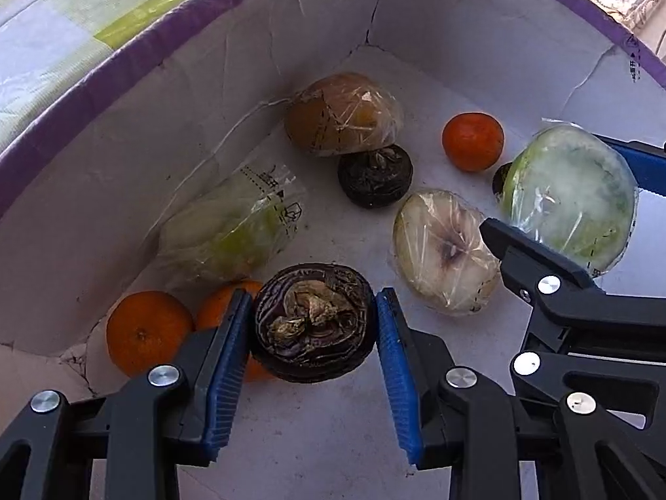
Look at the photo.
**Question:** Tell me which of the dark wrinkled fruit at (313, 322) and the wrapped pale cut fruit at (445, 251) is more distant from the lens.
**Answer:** wrapped pale cut fruit

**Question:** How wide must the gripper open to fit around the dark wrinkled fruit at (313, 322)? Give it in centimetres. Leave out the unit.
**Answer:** 3.4

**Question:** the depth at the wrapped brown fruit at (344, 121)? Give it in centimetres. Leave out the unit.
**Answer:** 19.6

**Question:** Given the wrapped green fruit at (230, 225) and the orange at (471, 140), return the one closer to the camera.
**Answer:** wrapped green fruit

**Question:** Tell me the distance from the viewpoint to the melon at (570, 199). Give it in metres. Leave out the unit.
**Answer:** 0.129

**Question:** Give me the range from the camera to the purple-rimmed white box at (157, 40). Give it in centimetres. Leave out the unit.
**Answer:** 11.4

